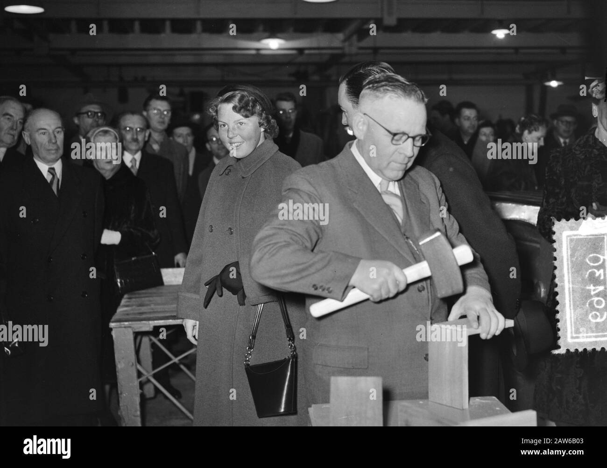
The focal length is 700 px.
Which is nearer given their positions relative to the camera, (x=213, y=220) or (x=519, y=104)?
(x=213, y=220)

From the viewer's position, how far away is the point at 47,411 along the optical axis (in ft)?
11.8

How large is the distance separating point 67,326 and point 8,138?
4.27ft

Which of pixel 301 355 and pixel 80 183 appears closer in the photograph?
pixel 301 355

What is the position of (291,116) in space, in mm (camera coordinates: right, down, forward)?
(-94, -895, 5336)

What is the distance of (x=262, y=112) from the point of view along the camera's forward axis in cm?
273

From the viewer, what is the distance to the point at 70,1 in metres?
7.03

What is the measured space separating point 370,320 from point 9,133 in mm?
3082

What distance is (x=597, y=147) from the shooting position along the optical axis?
251 cm

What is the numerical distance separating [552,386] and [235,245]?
4.27 ft

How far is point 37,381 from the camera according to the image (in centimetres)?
359

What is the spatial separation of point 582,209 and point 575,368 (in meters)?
0.58

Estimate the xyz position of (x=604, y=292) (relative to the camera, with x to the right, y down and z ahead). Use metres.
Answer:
(0.99, 0.19, 2.29)

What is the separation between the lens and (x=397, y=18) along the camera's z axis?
8.96 metres

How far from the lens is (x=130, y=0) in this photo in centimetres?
750

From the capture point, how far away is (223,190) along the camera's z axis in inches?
109

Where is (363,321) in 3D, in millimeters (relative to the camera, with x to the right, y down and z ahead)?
(162, 238, 1907)

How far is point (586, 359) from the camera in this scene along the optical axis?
251cm

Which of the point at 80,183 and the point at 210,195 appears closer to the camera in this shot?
the point at 210,195

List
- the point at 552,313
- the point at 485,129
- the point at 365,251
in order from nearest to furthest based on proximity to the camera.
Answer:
the point at 365,251 → the point at 552,313 → the point at 485,129

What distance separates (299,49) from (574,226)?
9.39 meters

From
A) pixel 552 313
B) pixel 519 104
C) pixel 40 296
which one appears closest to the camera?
pixel 552 313

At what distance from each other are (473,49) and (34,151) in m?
9.14
